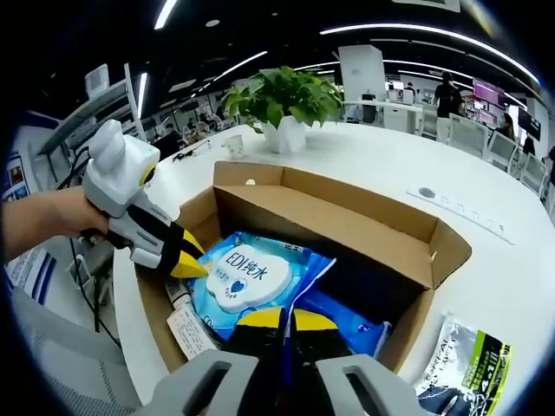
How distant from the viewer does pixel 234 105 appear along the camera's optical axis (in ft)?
1.534

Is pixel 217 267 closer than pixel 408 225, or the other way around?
pixel 217 267

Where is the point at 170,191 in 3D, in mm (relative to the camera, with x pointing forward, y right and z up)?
(549, -407, 112)

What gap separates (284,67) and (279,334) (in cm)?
55.3

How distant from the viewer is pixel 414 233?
0.211 metres

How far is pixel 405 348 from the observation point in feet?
0.211

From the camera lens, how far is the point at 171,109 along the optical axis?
13.978 ft

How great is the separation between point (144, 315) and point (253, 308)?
21.2 centimetres

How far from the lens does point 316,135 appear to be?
2.400 ft

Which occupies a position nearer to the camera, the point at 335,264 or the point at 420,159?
the point at 335,264

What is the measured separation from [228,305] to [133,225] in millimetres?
126

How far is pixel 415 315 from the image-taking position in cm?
8.1

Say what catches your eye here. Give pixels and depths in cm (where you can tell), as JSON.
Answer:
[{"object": "potted plant", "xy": [282, 104], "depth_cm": 43.4}, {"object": "dark printed packet", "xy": [463, 368]}, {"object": "white table", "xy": [486, 200]}]

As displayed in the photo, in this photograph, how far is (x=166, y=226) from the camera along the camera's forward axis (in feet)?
0.621

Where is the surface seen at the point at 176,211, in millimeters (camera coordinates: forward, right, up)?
(416, -283, 28)

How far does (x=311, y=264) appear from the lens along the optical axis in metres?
0.143

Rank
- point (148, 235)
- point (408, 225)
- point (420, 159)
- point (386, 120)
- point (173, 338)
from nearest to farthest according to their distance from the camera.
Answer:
point (173, 338) → point (148, 235) → point (408, 225) → point (420, 159) → point (386, 120)

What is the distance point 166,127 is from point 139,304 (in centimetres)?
642.1
